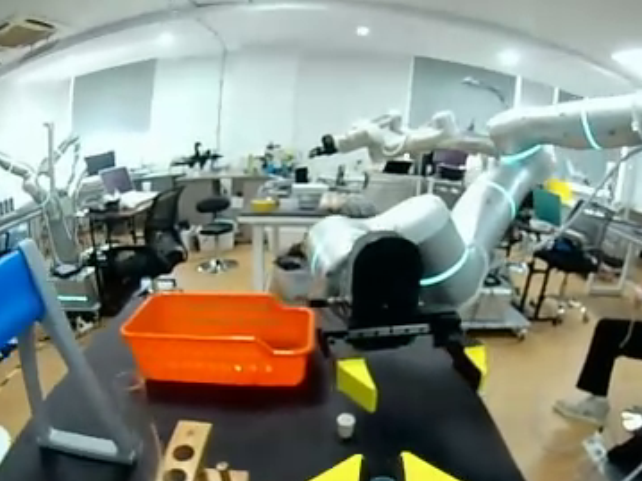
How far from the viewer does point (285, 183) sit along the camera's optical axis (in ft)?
8.812

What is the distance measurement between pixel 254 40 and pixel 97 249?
11.249ft

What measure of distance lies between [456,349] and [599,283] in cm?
420.3

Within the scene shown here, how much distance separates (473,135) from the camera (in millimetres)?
2011

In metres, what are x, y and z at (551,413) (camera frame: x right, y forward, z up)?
(1.097, 1.431, -0.801)

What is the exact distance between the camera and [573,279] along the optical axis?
11.416 feet

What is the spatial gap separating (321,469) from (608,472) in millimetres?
945

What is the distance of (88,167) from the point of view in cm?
497.8

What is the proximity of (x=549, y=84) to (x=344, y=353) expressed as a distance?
6199 mm

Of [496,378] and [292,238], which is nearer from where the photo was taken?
[496,378]

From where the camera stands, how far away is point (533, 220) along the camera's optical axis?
2.297m

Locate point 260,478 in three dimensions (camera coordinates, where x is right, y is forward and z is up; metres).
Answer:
(-0.077, 0.359, -0.258)

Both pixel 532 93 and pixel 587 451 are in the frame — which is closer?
pixel 587 451

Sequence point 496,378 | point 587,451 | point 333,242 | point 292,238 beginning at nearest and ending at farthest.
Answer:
point 333,242, point 587,451, point 496,378, point 292,238

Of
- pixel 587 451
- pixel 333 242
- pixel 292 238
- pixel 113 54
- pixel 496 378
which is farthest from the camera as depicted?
pixel 113 54

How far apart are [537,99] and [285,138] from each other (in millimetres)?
3873

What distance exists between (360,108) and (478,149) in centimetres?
326.6

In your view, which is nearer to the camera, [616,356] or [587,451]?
[587,451]

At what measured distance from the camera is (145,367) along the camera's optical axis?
0.521 m

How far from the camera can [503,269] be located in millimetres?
2506

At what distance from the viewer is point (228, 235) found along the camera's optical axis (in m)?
3.630

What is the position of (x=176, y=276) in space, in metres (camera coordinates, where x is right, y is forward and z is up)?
(-1.256, 3.115, -0.262)

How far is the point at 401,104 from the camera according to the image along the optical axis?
5.018 m
